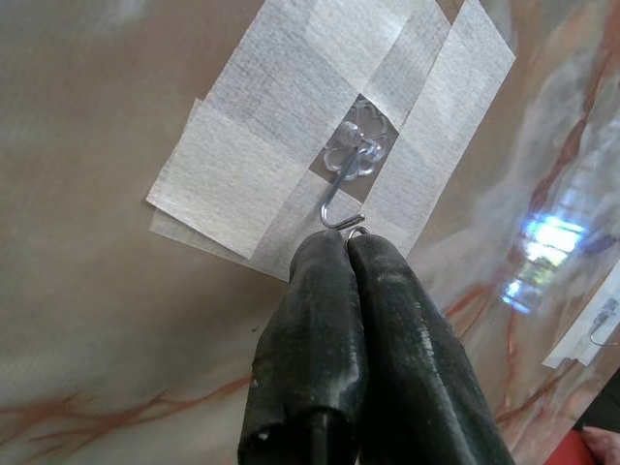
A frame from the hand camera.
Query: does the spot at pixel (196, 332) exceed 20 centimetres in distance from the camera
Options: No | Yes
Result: No
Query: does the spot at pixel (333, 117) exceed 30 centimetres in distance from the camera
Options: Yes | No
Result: No
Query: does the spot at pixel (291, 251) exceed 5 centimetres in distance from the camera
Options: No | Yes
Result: Yes
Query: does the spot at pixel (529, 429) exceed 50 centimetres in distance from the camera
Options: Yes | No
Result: No
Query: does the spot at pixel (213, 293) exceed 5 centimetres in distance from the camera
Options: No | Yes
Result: Yes
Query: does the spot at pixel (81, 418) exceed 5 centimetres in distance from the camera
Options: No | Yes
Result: Yes
